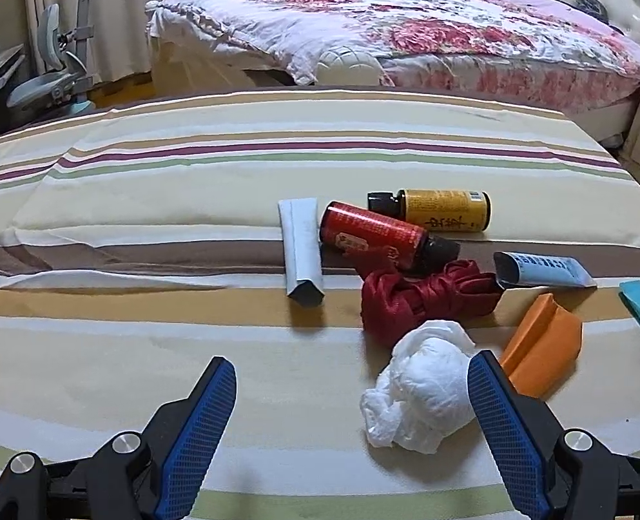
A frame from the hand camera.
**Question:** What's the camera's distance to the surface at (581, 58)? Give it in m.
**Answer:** About 0.875 metres

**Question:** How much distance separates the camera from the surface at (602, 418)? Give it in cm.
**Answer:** About 13.4 centimetres

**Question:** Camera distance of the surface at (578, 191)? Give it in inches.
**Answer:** About 10.3 inches

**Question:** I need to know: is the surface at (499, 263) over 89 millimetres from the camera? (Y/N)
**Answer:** Y

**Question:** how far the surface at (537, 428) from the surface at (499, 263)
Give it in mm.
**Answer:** About 97 millimetres

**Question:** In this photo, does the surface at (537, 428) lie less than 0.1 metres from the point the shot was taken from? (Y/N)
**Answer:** Y

